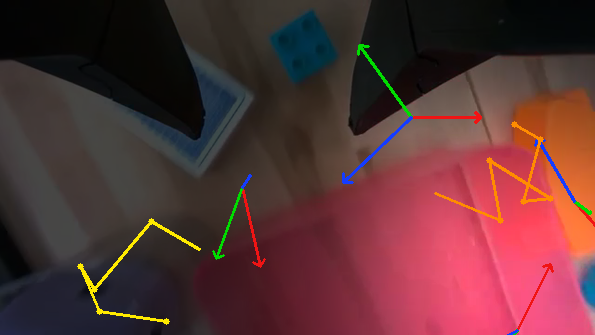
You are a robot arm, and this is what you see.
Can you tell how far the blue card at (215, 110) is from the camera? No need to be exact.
0.19 m.
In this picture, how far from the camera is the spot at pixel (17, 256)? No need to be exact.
0.24 m.
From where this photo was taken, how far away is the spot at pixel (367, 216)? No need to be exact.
0.22 m.
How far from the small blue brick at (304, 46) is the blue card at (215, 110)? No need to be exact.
0.07 m.
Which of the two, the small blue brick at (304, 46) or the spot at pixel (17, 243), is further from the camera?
The spot at pixel (17, 243).
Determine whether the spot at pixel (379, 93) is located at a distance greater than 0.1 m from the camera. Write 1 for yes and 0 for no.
0
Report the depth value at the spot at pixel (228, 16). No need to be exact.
0.20 m.
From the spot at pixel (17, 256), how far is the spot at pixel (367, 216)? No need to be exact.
0.28 m.
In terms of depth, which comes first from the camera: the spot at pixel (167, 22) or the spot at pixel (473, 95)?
The spot at pixel (167, 22).
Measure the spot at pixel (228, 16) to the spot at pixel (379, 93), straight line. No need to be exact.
0.16 m.
